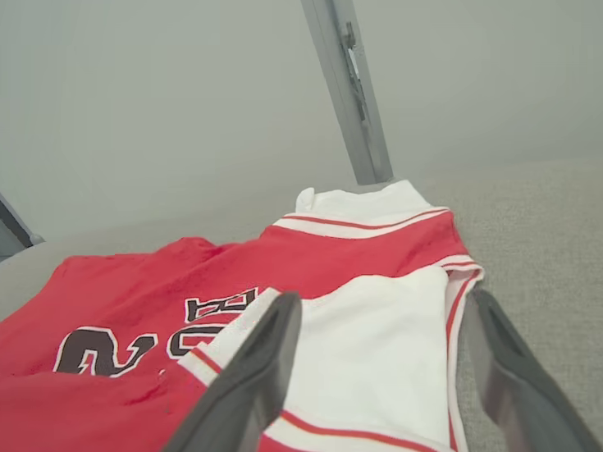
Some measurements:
whats closer to the camera point (488, 311) or point (46, 427)

point (488, 311)

Is point (423, 50) nearer to the camera than point (15, 62), or the other way round?

point (423, 50)

distance from camera to point (274, 256) (centimetres)? Roughly is fine. Leave out the unit.

32

Let me check the distance from point (488, 311) to point (55, 2). [centimetres] Roughly is fine. Leave out the unit.

94

Where along the depth axis is point (345, 38), counting from the camera (centimetres)? Roughly is fine. Leave out the unit.

64

